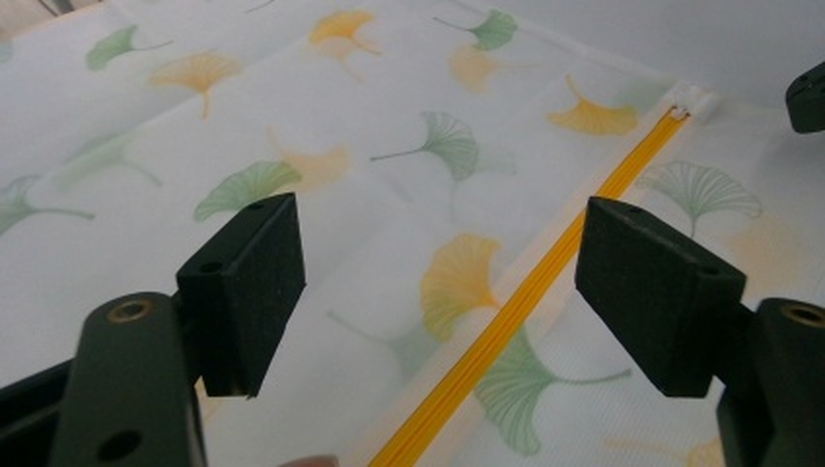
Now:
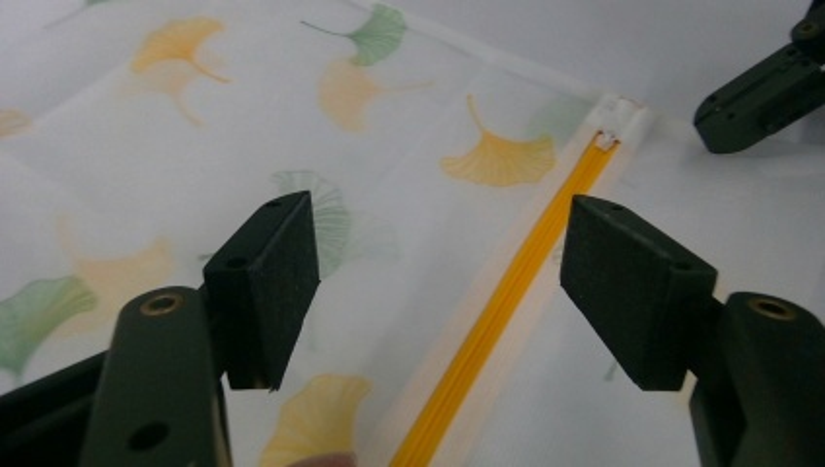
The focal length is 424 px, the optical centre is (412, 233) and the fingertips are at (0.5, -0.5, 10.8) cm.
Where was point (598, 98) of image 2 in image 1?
[673, 83]
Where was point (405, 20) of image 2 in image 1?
[516, 22]
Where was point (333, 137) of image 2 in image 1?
[463, 94]
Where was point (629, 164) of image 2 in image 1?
[698, 132]
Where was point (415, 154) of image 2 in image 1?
[527, 110]
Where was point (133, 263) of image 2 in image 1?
[323, 158]
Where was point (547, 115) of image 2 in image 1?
[631, 93]
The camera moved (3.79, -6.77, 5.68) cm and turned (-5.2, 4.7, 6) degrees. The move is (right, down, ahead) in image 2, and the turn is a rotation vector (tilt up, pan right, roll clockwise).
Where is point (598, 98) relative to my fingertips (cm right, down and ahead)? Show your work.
Match in image 1: (673, 83)
Lens distortion: small
With the camera's turn undone = (673, 83) rotated by (5.2, -4.7, -6) degrees = (618, 21)
Parallax in y = 21 - 98 = -77 px
Pixels from centre = 21 - 233 = -212 px
Depth = (focal length * move down - pixels from centre * move ahead) / parallax = (424 * (-6.77) - (-212) * 5.68) / (-77) = (-2870.48 - (-1204.16)) / (-77) = -1666.32 / (-77) = 21.6 cm
Right of the camera = (x - centre x) * depth / focal length = (598 - 412) * 21.6 / 424 = 9.5 cm
Down from the camera = (y - centre y) * depth / focal length = (98 - 233) * 21.6 / 424 = -6.9 cm
Offset = (right, down, depth) - fingertips = (9.5, -6.9, 21.6) - (0.5, -0.5, 10.8) = (9.0, -6.4, 10.8) cm
Is that point where the fingertips would close? no
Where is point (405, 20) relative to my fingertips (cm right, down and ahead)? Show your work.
Match in image 1: (516, 22)
Lens distortion: small
With the camera's turn undone = (516, 22) rotated by (5.2, -4.7, -6) degrees = (459, -33)
Parallax in x = 459 - 405 = 54 px
Pixels from centre = 459 - 412 = 47 px
Depth = (focal length * move right - pixels from centre * move ahead) / parallax = (424 * 3.79 - 47 * 5.68) / 54 = (1606.96 - 266.96) / 54 = 1340 / 54 = 24.8 cm
Right of the camera = (x - centre x) * depth / focal length = (405 - 412) * 24.8 / 424 = -0.4 cm
Down from the camera = (y - centre y) * depth / focal length = (20 - 233) * 24.8 / 424 = -12.5 cm
Offset = (right, down, depth) - fingertips = (-0.4, -12.5, 24.8) - (0.5, -0.5, 10.8) = (-0.9, -12.0, 14.0) cm
Is that point where the fingertips would close? no
